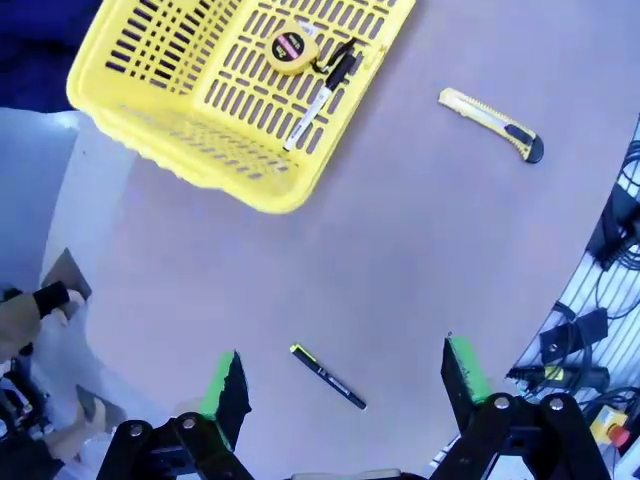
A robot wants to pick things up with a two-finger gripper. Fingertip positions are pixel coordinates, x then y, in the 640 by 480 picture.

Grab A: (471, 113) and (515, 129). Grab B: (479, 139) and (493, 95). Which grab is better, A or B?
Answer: B

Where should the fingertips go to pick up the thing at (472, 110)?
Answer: [[487, 138], [500, 105]]

